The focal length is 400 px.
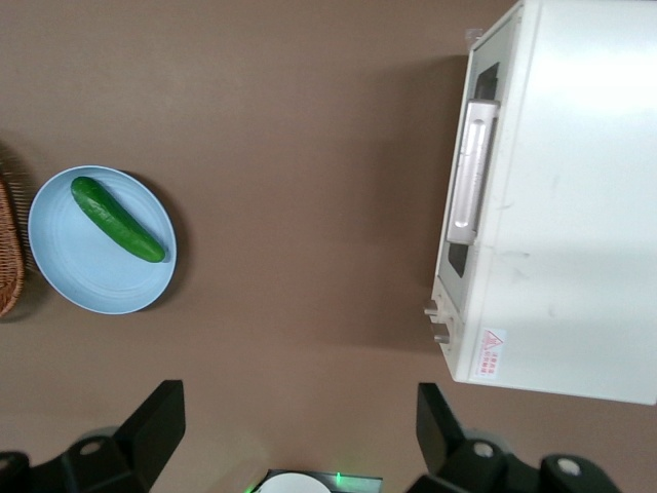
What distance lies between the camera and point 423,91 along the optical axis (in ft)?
1.732

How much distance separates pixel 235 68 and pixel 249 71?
20 mm

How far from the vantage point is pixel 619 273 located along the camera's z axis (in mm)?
361

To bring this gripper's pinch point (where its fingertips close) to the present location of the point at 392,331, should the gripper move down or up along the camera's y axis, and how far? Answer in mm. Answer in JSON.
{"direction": "down", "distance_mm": 77}

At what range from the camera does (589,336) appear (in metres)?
0.378

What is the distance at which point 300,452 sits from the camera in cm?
68.0

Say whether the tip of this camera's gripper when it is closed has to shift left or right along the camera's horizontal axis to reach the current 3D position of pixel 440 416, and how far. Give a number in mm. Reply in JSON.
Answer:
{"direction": "right", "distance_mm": 40}

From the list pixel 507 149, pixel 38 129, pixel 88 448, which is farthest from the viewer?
pixel 38 129

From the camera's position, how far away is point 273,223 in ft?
1.917

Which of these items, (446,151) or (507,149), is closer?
(507,149)

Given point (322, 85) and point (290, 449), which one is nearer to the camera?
point (322, 85)

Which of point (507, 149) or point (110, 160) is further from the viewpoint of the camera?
point (110, 160)

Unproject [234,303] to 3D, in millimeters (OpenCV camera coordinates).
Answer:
(-154, 88, 619)

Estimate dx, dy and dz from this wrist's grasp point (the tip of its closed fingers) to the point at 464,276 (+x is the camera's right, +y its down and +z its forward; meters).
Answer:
(0.143, -0.023, 0.247)

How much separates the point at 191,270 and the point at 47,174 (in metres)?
0.255

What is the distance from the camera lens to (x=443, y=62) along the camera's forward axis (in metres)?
0.517

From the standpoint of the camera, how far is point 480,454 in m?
0.092

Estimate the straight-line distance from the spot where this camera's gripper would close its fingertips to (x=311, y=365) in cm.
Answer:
50.2

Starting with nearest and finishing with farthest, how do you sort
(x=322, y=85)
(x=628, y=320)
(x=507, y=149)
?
(x=507, y=149), (x=628, y=320), (x=322, y=85)

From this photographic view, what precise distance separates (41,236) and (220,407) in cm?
38.7

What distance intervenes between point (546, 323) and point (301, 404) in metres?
0.424

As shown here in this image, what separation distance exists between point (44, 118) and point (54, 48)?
0.097 meters

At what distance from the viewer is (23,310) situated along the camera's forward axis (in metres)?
0.645

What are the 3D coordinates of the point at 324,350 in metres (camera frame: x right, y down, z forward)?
(-0.013, 0.165, 0.630)

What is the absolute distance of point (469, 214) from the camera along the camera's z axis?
1.218 feet

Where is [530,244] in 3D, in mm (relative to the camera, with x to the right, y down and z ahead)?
(180, -2, 360)
